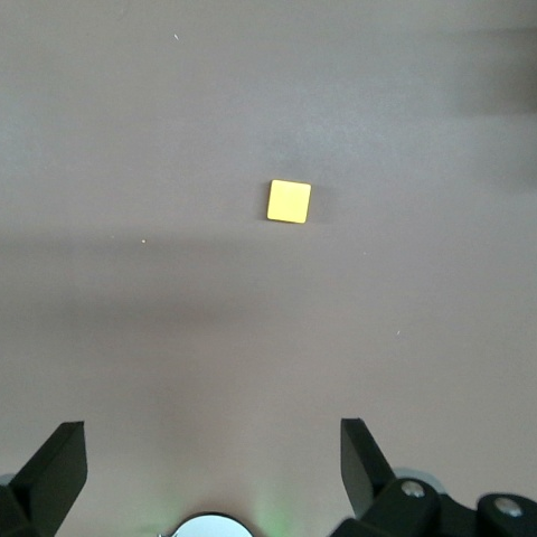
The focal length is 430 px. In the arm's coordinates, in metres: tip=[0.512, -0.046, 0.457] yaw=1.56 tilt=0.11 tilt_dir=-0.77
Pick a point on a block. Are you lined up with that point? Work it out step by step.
Block: pixel (289, 201)
Where the gripper would land: (256, 248)
Offset right in the image ≈ 0.044 m
Offset up in the image ≈ 0.067 m
Image right, in the arm's axes = (cos(yaw), sin(yaw)) = (cos(1.56), sin(1.56)) = (0.011, 1.000)
Image up, in the arm's axes = (-sin(yaw), cos(yaw)) = (-1.000, 0.011)
Move = offset right * image right + offset up * image up = 0.044 * (0.011, 1.000) + 0.067 * (-1.000, 0.011) = (-0.067, 0.045) m
Target = tip + move = (0.512, -0.046) + (-0.067, 0.045) = (0.445, -0.001) m
Length of the move = sqrt((-0.067)^2 + 0.045^2) = 0.081 m
Lined up (within 0.02 m)? 0.081 >= 0.02, so no
